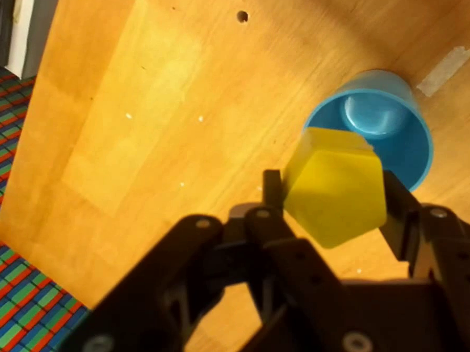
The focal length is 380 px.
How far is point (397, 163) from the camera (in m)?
0.260
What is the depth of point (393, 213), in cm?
14.6
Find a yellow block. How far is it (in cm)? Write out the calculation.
Position in the image: (336, 197)
Edge pixels: (284, 188), (384, 188)
Size in pixels = 384 - 284 = 100 px
Physical size ≈ 3.7 cm
Distance = focal length · physical size / size in pixels = 380 · 3.7 / 100 = 14.1 cm
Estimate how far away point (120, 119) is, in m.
0.395
